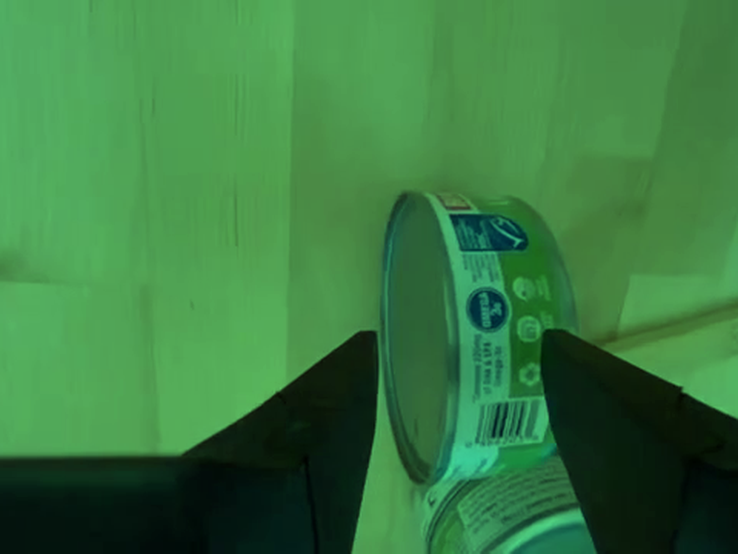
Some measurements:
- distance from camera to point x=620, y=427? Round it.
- 7 cm.
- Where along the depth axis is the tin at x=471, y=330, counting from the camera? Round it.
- 11 cm.
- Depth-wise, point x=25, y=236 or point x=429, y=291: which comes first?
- Point x=429, y=291.
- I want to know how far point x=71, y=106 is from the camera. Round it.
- 16 cm.
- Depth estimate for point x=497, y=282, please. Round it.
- 11 cm.
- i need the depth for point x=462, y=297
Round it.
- 11 cm.
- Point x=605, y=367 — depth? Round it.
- 8 cm.
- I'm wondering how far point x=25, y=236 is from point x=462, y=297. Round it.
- 14 cm.
